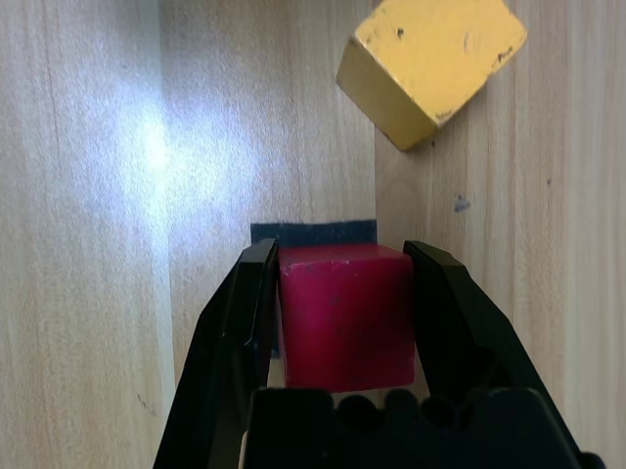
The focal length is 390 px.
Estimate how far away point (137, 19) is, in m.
0.147
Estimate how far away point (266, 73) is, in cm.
15.1
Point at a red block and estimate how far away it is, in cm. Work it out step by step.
Location: (346, 295)
Edges: (281, 319), (410, 316)
Size in pixels = sqrt((410 - 281)**2 + (319 - 316)**2) = 129 px
True size ~ 3.9 cm
Depth = focal length * true size / size in pixels = 390 * 3.9 / 129 = 11.8 cm
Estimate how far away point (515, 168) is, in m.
0.162
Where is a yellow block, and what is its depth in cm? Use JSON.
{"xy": [421, 56], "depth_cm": 11.9}
